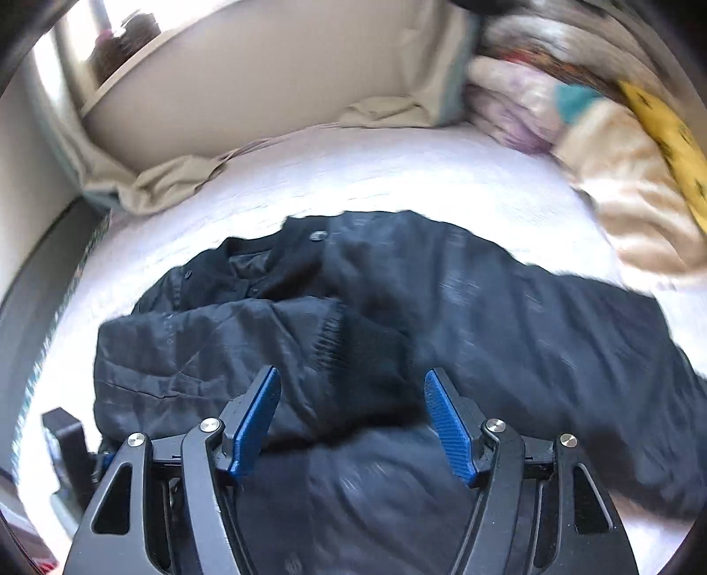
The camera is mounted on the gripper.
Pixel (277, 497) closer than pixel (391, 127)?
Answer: Yes
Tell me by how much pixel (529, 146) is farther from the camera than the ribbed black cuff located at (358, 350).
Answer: That's about 17.6 cm.
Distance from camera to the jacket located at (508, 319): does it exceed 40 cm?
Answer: No
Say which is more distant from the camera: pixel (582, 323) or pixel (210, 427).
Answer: Pixel (582, 323) is deeper.
